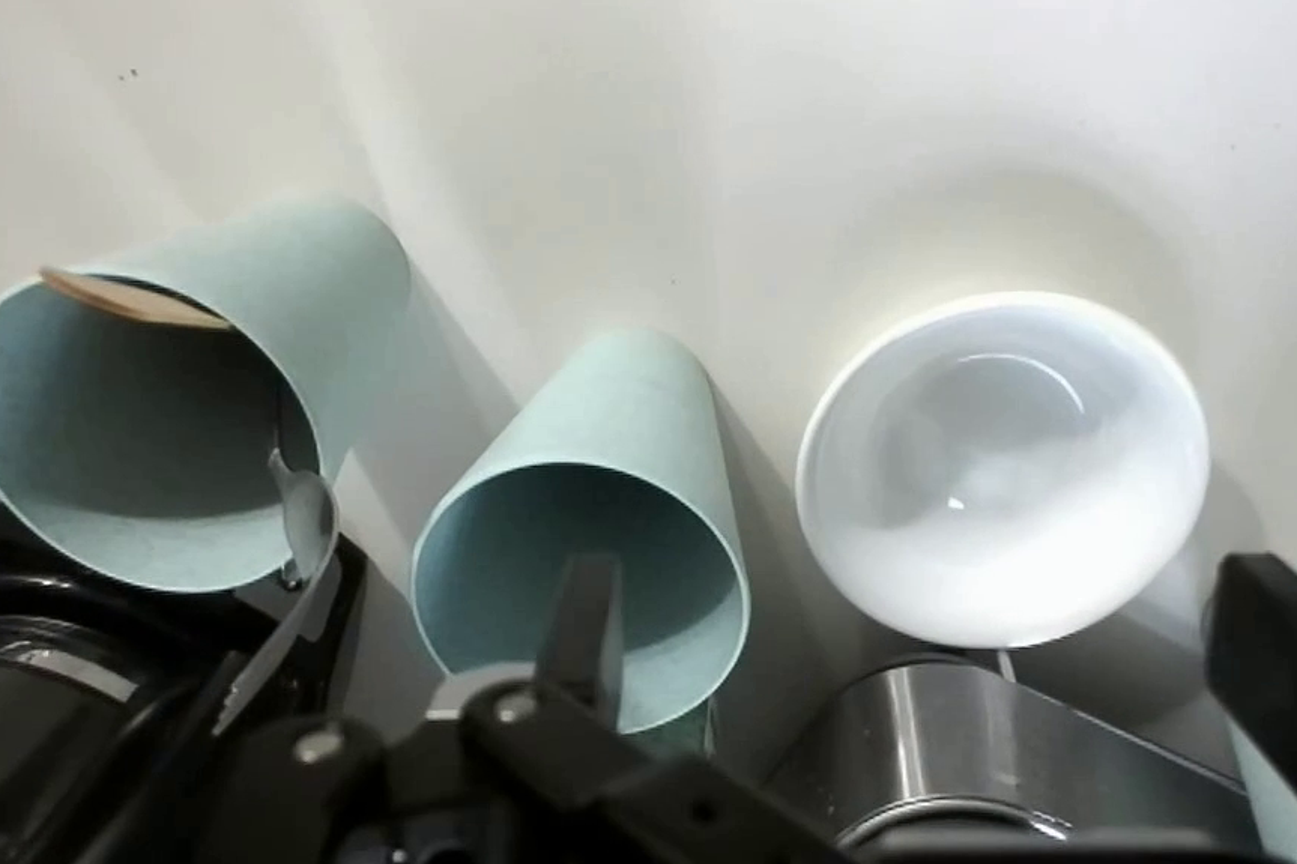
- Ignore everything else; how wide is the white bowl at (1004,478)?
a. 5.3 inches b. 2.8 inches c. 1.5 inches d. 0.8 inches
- a
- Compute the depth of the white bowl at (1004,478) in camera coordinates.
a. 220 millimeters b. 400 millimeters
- b
